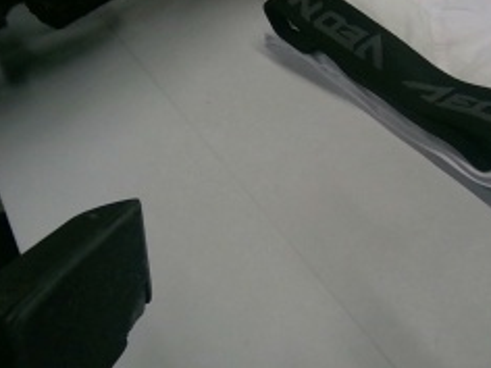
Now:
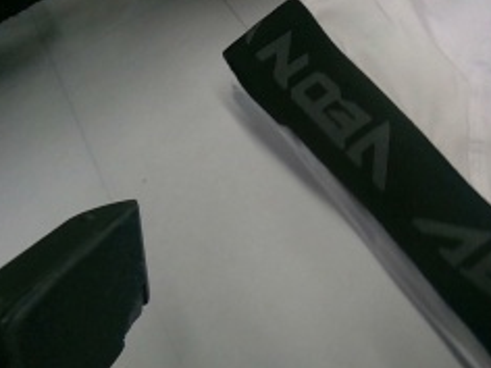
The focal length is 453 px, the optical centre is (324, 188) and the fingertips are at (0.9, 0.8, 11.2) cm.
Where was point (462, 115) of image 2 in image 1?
[427, 31]
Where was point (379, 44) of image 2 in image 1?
out of view
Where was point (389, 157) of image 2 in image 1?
[383, 51]
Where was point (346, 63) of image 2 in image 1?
[347, 5]
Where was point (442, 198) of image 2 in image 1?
[419, 71]
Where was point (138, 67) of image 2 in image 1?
[190, 36]
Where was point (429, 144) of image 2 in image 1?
[408, 46]
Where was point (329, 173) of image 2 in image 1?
[343, 74]
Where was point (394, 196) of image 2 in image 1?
[388, 71]
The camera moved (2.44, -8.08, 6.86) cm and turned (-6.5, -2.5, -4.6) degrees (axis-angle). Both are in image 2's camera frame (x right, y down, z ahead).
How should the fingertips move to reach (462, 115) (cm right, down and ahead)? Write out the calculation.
Match in image 1: (427, 31)
Lens distortion: small
Corrected for the turn = (427, 31) rotated by (6.5, 2.5, 4.6) degrees = (469, -21)
Shift in y = -21 - 115 = -136 px
Pixels from centre = -21 - 188 = -209 px
Depth = (focal length · move down - pixels from centre · move ahead) / shift = (453 · (-8.08) - (-209) · 6.86) / (-136) = (-3660.24 - (-1433.74)) / (-136) = -2226.5 / (-136) = 16.4 cm
Right of the camera = (x - centre x) · depth / focal length = (462 - 324) · 16.4 / 453 = 5.0 cm
Down from the camera = (y - centre y) · depth / focal length = (115 - 188) · 16.4 / 453 = -2.6 cm
Offset = (right, down, depth) - fingertips = (5.0, -2.6, 16.4) - (0.9, 0.8, 11.2) = (4.1, -3.4, 5.2) cm
Between the fingers? no
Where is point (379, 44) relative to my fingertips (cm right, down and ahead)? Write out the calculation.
Match in image 1: out of view, so can't triangulate
Estimated depth ≈ 17.3 cm
Right of the camera = (x - centre x) · depth / focal length = (379 - 324) · 17.3 / 453 = 2.1 cm
Down from the camera = (y - centre y) · depth / focal length = (44 - 188) · 17.3 / 453 = -5.5 cm
Offset = (right, down, depth) - fingertips = (2.1, -5.5, 17.3) - (0.9, 0.8, 11.2) = (1.2, -6.3, 6.1) cm
Between the fingers? no
